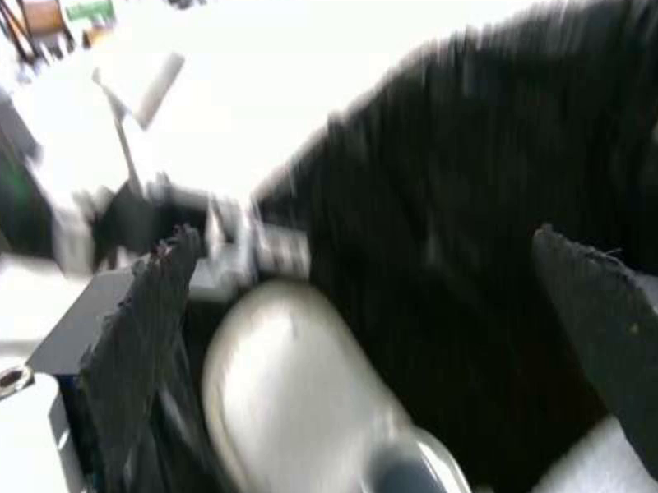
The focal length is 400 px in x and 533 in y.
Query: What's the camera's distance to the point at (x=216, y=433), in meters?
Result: about 0.206 meters
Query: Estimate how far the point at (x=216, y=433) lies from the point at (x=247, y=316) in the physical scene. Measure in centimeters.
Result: about 4.7 centimeters
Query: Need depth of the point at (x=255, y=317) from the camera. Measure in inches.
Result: about 8.5 inches
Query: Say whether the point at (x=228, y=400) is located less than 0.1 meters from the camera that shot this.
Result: no
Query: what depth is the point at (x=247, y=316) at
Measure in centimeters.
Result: about 21.5 centimeters
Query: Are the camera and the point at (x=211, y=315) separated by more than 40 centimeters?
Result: no
